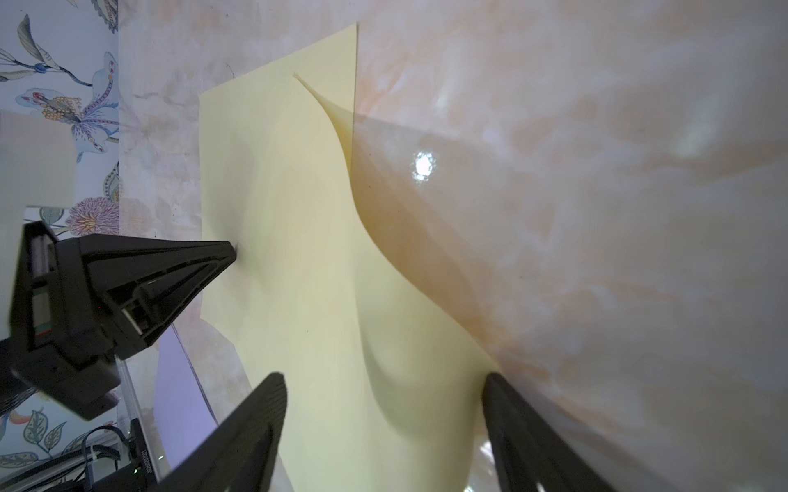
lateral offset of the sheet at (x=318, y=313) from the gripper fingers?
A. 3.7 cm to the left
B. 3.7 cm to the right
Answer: A. 3.7 cm to the left
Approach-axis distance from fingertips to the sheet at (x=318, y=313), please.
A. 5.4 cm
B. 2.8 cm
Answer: A. 5.4 cm
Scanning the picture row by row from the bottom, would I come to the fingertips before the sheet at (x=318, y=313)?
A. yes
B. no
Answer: A. yes
